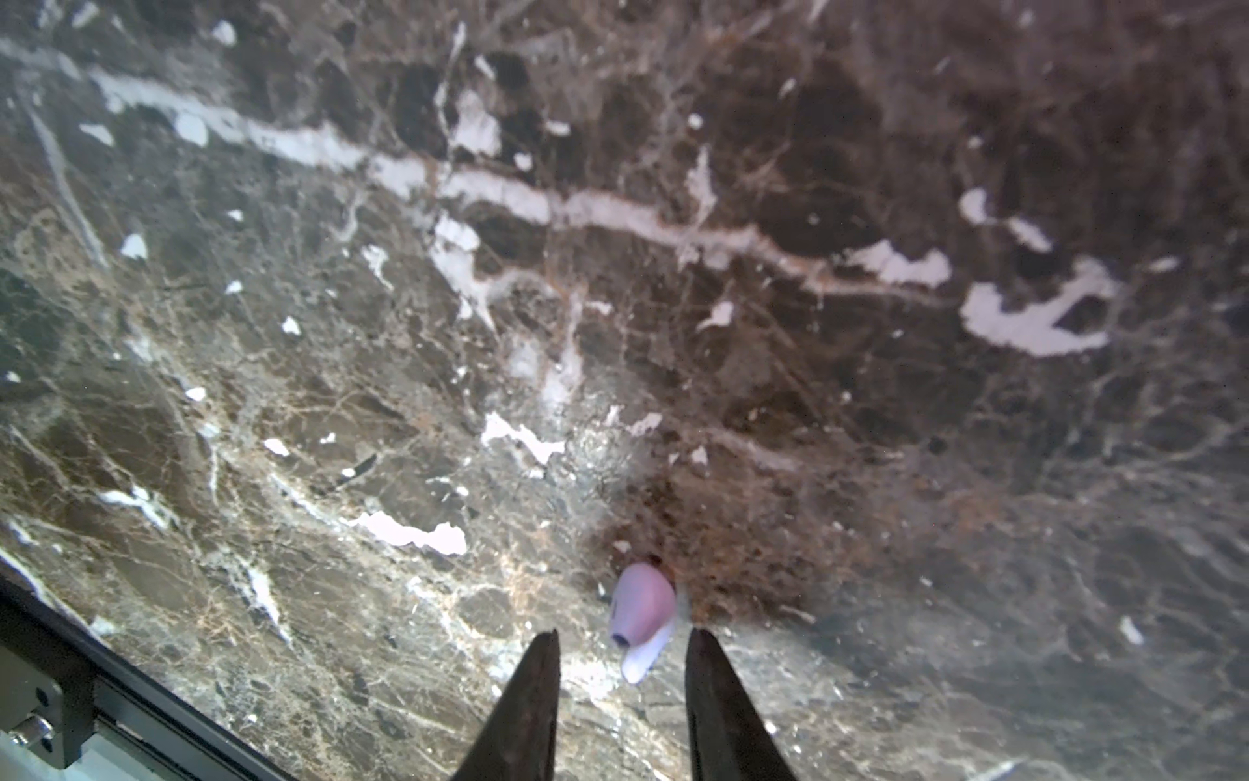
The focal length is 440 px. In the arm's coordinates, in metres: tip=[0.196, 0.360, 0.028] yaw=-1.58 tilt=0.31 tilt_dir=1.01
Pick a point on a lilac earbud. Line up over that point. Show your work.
Lilac earbud: at (644, 597)
Where the gripper would land: (616, 649)
Offset right in the image ≈ 0.005 m
Offset up in the image ≈ 0.010 m
Image right, in the arm's axes = (cos(yaw), sin(yaw)) = (cos(-1.58), sin(-1.58)) = (-0.009, -1.000)
Image up, in the arm's axes = (-sin(yaw), cos(yaw)) = (1.000, -0.009)
Move = offset right · image right + offset up · image up = 0.005 · (-0.009, -1.000) + 0.010 · (1.000, -0.009) = (0.010, -0.005) m
Target = tip + move = (0.196, 0.360) + (0.010, -0.005) = (0.206, 0.355) m
Distance to move = √(0.010² + (-0.005)²) = 0.011 m
Lined up to begin with (within 0.02 m)? 0.011 < 0.02, so yes
